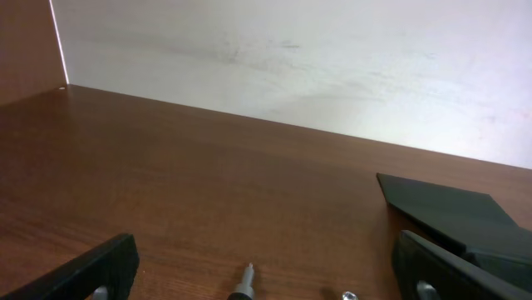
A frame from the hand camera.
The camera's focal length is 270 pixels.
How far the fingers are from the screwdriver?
7 in
